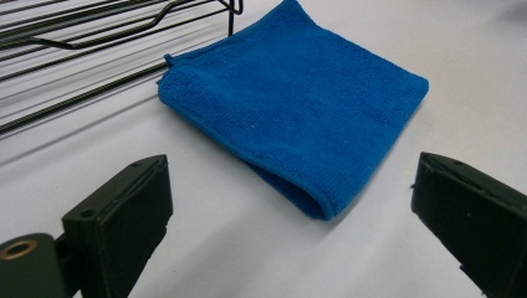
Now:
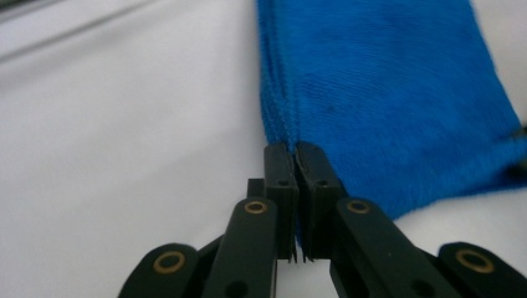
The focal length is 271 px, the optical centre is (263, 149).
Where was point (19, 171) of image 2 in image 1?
[184, 145]
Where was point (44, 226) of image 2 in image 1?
[202, 174]
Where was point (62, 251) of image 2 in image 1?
[215, 188]
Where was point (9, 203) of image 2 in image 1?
[181, 161]
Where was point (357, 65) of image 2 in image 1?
[385, 81]
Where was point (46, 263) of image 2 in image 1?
[206, 194]
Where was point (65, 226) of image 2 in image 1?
[214, 174]
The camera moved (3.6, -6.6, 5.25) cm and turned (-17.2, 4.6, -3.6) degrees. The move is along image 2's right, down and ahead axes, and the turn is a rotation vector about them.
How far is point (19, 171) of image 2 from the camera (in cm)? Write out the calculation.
In image 1: (184, 145)
Lens distortion: small
With the camera's turn undone = (184, 145) rotated by (17.2, -4.6, 3.6) degrees = (158, 53)
Disparity in x = 158 - 19 = 139 px
Pixels from centre = 158 - 263 = -105 px
Depth = (focal length * move right - pixels from centre * move ahead) / disparity = (271 * 3.6 - (-105) * 5.25) / 139 = (975.6 - (-551.25)) / 139 = 1526.85 / 139 = 11.0 cm
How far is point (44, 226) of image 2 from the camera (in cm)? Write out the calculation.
In image 1: (202, 174)
Lens distortion: small
With the camera's turn undone = (202, 174) rotated by (17.2, -4.6, 3.6) degrees = (178, 87)
Disparity in y = 87 - 226 = -139 px
Pixels from centre = 87 - 149 = -62 px
Depth = (focal length * move down - pixels from centre * move ahead) / disparity = (271 * (-6.6) - (-62) * 5.25) / (-139) = (-1788.6 - (-325.5)) / (-139) = -1463.1 / (-139) = 10.5 cm
